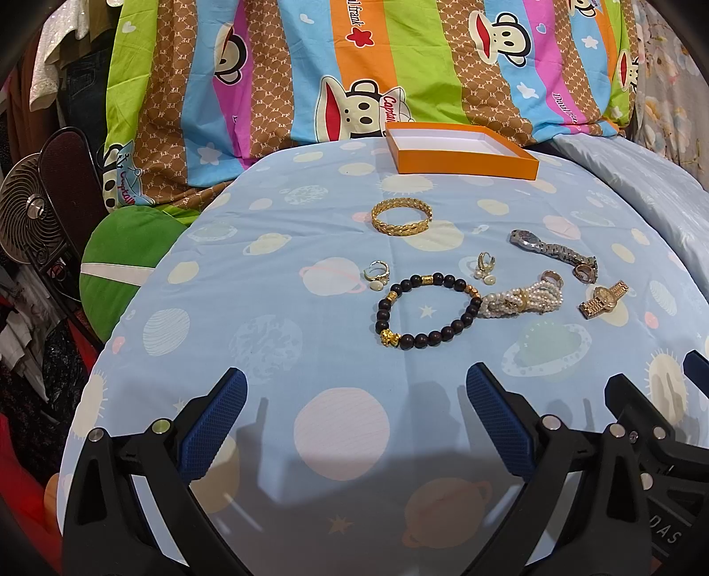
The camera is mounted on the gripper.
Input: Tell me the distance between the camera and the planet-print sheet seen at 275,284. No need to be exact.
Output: 20 centimetres.
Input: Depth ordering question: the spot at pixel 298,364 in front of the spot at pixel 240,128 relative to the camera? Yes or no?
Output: Yes.
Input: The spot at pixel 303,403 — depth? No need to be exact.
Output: 13 centimetres.
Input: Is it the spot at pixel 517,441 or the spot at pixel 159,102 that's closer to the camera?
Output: The spot at pixel 517,441.
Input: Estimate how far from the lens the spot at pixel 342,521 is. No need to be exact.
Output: 9 centimetres.
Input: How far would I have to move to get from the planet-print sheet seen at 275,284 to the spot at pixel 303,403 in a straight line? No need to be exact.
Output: 10 centimetres.
